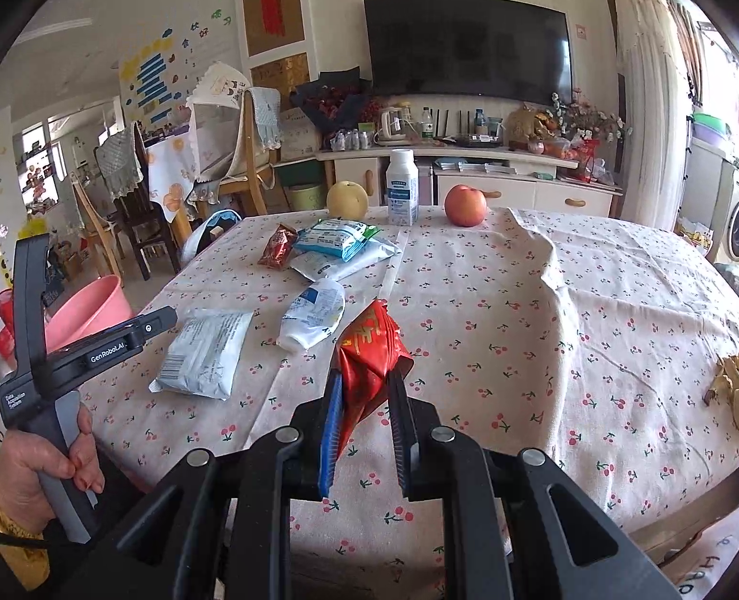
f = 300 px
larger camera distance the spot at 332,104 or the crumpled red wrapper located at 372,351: the spot at 332,104
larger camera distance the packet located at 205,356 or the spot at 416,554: the packet located at 205,356
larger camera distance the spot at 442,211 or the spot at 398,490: the spot at 442,211
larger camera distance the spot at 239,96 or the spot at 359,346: the spot at 239,96
